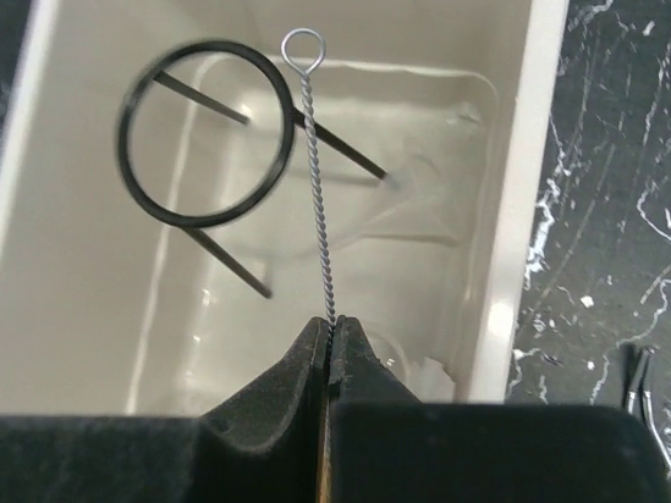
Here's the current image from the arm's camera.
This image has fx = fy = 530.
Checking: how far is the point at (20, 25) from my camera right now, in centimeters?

The point at (20, 25) sits about 42.5 centimeters away.

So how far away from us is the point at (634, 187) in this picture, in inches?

Maybe 11.7 inches.

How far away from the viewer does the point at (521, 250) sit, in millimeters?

I'd say 169 millimeters.

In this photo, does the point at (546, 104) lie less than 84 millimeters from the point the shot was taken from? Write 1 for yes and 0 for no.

0

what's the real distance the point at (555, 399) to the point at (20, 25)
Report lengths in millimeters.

About 471 millimeters, straight-line.

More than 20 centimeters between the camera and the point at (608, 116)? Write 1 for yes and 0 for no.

1

